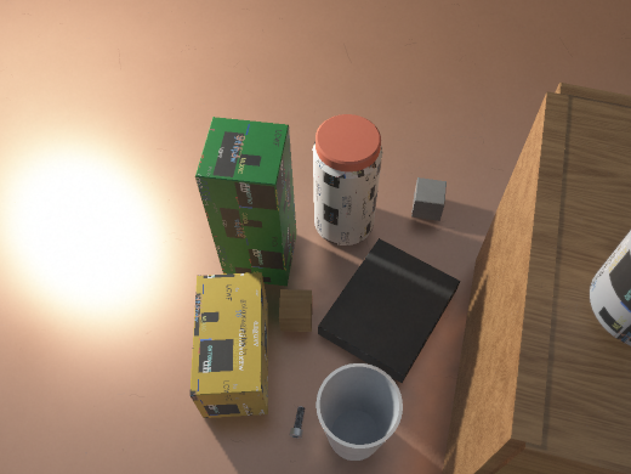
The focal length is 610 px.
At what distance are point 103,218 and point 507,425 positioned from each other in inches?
21.55

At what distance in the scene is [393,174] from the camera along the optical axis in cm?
76.6

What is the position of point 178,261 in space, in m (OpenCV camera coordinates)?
(-0.155, 0.029, 0.702)

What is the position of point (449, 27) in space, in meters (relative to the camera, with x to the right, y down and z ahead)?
(0.202, -0.312, 0.915)

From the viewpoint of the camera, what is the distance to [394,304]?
0.644 m

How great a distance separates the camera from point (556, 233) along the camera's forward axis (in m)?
0.405

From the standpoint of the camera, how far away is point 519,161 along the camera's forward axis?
0.534m

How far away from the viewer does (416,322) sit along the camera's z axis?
0.632 m

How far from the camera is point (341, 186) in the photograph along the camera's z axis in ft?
2.003

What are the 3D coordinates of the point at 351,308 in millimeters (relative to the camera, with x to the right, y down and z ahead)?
(39, 76, 642)

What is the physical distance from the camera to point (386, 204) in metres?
0.741

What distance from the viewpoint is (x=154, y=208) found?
2.435ft

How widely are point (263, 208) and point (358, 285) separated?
0.513 ft

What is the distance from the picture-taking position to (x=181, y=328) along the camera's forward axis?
25.86 inches
